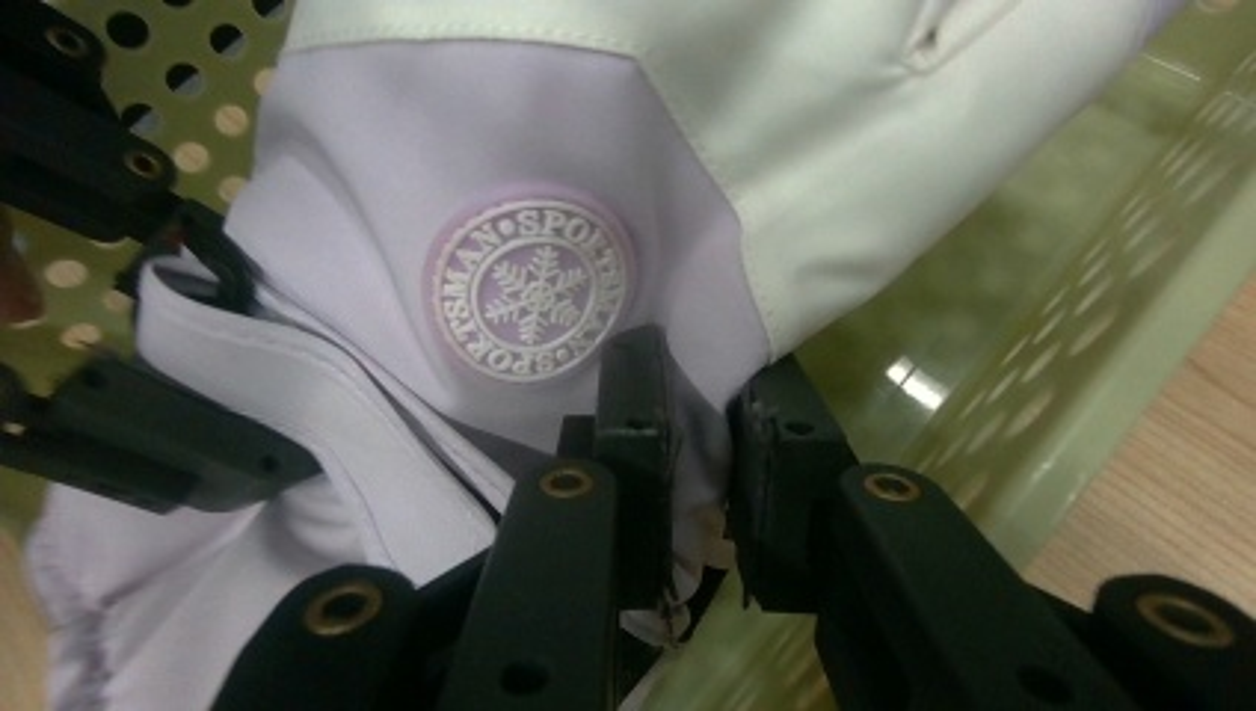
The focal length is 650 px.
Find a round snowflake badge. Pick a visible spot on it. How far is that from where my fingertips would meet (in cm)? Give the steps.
Where the fingertips would meet: at (677, 392), depth: about 11.2 cm
Round snowflake badge: at (528, 271), depth: about 8.5 cm
Forward = object depth - fingertip depth = 8.5 - 11.2 = -2.7 cm
Right of the fingertips: about -2.2 cm
Down from the fingertips: about -1.8 cm
Distance = sqrt(forward^2 + right^2 + down^2) = sqrt((-2.7)^2 + (-2.2)^2 + (-1.8)^2) = 3.9 cm
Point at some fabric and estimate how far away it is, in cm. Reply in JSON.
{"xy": [561, 170], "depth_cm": 8.0}
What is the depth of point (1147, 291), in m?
0.081
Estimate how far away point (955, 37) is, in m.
0.075
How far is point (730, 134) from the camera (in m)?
0.080
